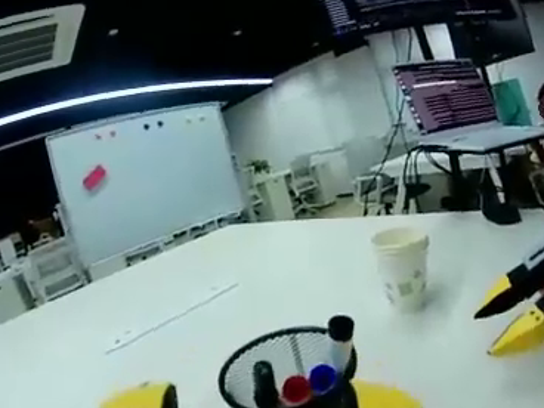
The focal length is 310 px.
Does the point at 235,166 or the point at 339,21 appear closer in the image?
the point at 339,21

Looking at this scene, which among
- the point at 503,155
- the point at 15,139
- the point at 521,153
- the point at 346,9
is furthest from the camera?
the point at 15,139

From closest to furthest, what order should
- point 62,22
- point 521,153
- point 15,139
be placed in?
point 521,153
point 62,22
point 15,139

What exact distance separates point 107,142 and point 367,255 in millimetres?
1170

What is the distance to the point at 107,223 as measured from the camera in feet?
3.899

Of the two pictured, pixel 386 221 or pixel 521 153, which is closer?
pixel 386 221

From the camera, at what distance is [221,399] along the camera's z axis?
27.6 centimetres

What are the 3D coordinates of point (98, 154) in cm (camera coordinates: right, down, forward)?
(-74.6, -23.1, 118.6)

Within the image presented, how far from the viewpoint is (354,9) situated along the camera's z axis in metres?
0.734

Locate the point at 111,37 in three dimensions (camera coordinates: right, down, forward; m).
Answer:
(-1.675, -1.837, 2.669)

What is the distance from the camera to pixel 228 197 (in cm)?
158.9

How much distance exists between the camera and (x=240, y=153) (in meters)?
6.757

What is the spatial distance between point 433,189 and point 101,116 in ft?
16.781

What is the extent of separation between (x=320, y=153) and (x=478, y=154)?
15.598 ft

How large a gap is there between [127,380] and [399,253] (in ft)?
1.267

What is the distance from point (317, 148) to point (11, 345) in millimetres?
5372

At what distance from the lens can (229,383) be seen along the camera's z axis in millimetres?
175

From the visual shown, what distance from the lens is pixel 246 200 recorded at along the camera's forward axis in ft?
5.433

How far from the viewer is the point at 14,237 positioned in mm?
4067

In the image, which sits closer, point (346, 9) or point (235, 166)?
point (346, 9)

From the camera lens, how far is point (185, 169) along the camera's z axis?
1.445 m

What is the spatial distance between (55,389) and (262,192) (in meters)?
4.065

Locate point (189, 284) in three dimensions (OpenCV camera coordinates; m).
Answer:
(-0.191, 0.186, 0.688)
